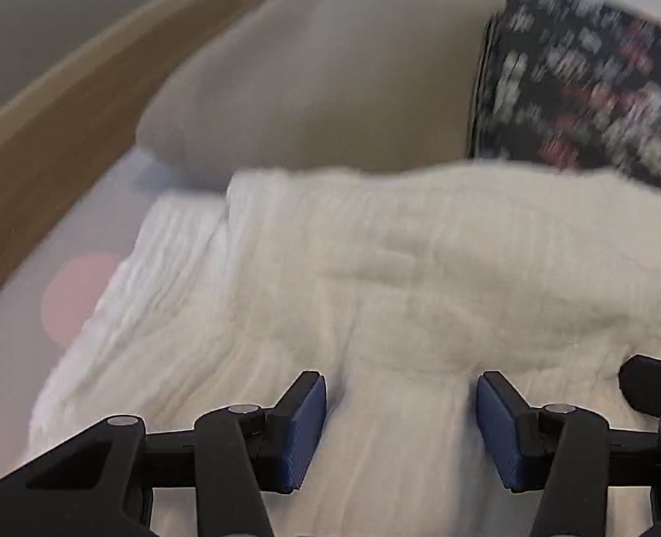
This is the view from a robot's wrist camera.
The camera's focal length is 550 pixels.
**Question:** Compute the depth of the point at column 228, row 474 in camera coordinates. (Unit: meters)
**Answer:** 0.081 meters

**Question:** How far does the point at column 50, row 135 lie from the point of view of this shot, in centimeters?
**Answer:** 118.9 centimeters

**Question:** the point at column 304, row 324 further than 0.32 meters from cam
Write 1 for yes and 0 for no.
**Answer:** 0

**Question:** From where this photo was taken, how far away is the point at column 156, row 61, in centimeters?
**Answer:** 136.5 centimeters

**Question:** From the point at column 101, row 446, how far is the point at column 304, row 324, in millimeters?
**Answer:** 72 millimeters

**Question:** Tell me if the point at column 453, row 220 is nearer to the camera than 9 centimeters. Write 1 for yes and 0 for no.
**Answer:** 0

